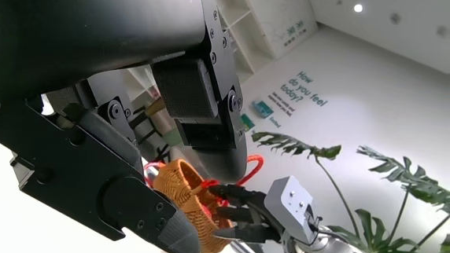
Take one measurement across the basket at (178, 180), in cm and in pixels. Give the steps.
Physical span ≈ 17.7 cm
Opposite edges: (166, 165), (223, 247)
Span in the image = sqrt((223 - 166)^2 + (247 - 165)^2) = 100 px
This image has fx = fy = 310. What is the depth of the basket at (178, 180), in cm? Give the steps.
Distance = focal length * physical span / span in the image = 310 * 17.7 / 100 = 54.9 cm
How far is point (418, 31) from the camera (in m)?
2.994
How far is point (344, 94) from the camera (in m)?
3.442
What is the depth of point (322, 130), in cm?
330.4
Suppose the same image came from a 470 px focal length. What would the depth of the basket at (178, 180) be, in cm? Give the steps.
Distance = focal length * physical span / span in the image = 470 * 17.7 / 100 = 83.2 cm
